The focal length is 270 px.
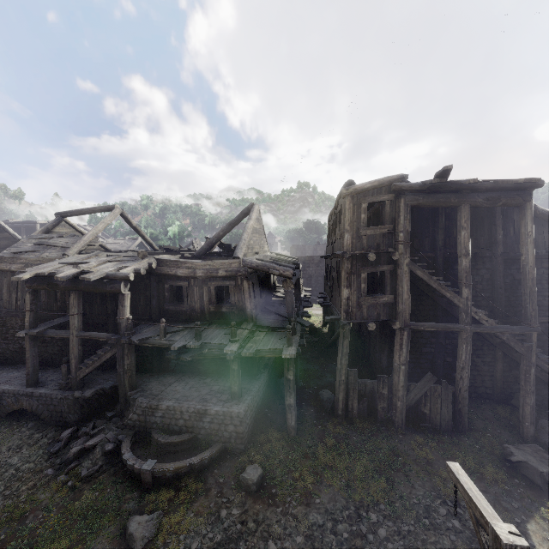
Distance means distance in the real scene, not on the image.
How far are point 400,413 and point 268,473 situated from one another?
5.59 meters

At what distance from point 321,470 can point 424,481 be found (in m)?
3.32

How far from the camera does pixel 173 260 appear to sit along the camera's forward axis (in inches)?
527

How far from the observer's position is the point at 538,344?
1240 cm

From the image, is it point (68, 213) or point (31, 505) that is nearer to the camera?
point (31, 505)

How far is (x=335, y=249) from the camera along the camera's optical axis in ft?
47.1

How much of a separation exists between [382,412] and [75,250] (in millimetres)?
16944

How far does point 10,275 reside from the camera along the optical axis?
14852 millimetres

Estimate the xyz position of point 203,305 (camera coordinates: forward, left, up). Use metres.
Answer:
(13.33, 3.44, -1.52)

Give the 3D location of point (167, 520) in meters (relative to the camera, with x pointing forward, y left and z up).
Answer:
(7.92, 3.08, -7.09)

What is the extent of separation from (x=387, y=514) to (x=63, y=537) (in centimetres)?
924

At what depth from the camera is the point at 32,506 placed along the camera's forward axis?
336 inches

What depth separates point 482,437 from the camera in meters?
10.5

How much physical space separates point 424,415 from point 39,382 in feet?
56.4

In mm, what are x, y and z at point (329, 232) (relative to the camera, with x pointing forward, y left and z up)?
(18688, -3767, 2832)

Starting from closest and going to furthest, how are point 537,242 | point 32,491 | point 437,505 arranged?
point 437,505, point 32,491, point 537,242

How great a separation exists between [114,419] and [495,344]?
16889 millimetres

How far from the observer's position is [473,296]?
41.7 ft

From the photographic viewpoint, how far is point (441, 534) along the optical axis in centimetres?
754

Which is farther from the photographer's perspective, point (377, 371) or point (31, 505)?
point (377, 371)

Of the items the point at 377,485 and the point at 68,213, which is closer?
the point at 377,485

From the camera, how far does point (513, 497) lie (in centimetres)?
846

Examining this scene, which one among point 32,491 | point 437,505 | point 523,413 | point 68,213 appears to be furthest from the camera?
point 68,213
